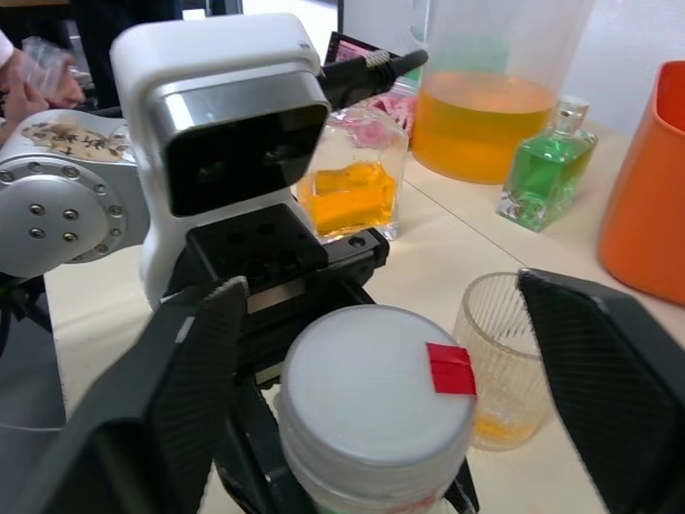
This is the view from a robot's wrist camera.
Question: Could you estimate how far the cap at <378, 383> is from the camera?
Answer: 94 millimetres

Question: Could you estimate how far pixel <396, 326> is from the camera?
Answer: 107 millimetres

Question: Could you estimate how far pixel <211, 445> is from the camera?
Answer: 77 millimetres

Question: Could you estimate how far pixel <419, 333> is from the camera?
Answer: 105 millimetres

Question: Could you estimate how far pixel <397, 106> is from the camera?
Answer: 592 millimetres

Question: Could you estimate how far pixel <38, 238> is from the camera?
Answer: 181 millimetres

